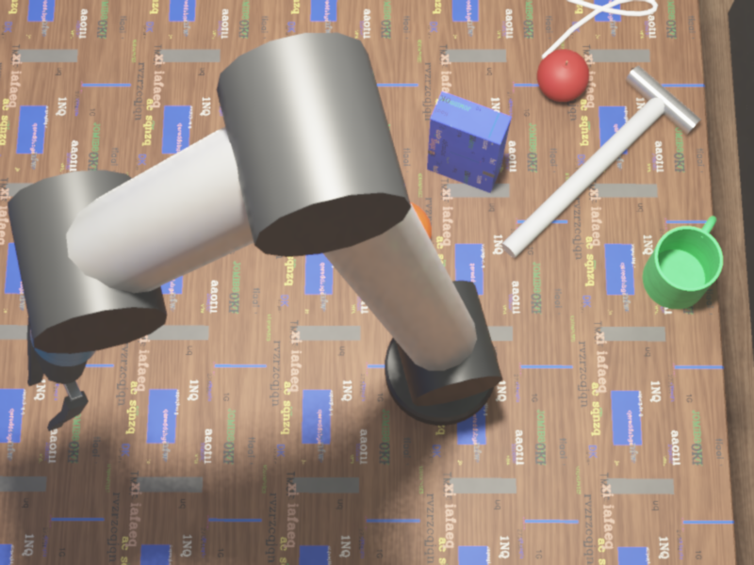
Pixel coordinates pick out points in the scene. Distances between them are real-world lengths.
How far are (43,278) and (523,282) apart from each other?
0.831 metres

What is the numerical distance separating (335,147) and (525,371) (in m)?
0.901

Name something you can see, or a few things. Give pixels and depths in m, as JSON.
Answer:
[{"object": "hammer", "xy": [606, 154], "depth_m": 1.774}, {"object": "box", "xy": [467, 141], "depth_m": 1.657}]

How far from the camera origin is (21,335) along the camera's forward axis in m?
1.741

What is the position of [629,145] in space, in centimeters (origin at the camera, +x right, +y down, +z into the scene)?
(32.9, -17.9, 178.8)

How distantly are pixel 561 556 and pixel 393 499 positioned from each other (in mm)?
214

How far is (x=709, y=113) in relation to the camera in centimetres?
278.8

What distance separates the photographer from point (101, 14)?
1867 mm

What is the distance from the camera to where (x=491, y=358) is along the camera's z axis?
1548 millimetres

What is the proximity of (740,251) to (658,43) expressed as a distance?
3.149 feet

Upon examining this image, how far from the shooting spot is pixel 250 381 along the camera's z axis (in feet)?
5.646

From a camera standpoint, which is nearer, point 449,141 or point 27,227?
point 27,227

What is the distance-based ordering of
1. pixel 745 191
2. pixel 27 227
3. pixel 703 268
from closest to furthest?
pixel 27 227 → pixel 703 268 → pixel 745 191

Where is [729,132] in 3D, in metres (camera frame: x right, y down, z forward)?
(0.715, -0.304, 2.776)

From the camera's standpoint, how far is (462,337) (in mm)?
1445

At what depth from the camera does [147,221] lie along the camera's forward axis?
3.226 ft

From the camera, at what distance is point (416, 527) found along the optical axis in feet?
5.472

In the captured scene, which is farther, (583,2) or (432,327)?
(583,2)
